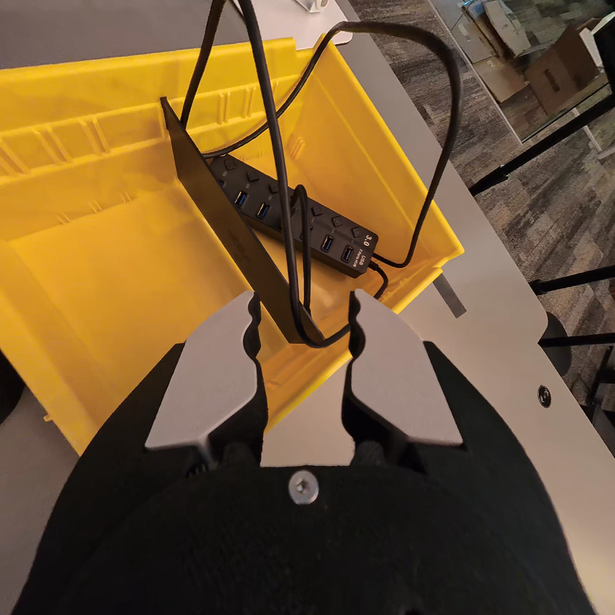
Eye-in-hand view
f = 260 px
Is the separation between point (x=274, y=187) and the camera under 100 mm? Answer: No.
Is point (x=537, y=99) in front of point (x=603, y=599), as seen from the camera? Answer: No.
Would you say point (x=451, y=76) lies more than 270 mm from where the camera is? Answer: No.
What is the depth separation between point (x=427, y=261) and point (x=531, y=375), the farther of the two? Measure in millimetres. Answer: It's 179 mm deeper.
